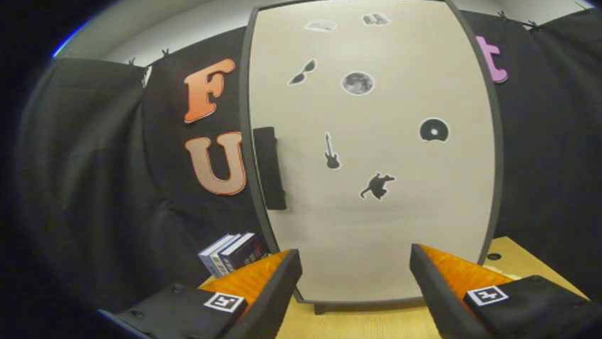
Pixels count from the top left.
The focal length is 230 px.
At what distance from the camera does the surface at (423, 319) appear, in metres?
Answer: Approximately 0.399 metres
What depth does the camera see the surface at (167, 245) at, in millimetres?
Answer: Approximately 954 millimetres
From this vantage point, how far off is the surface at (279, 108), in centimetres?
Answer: Approximately 30.4 centimetres
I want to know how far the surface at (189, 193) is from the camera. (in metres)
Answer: Approximately 0.971 metres
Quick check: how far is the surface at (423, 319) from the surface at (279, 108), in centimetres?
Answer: Approximately 61.0 centimetres
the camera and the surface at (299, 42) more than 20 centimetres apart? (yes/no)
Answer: Yes
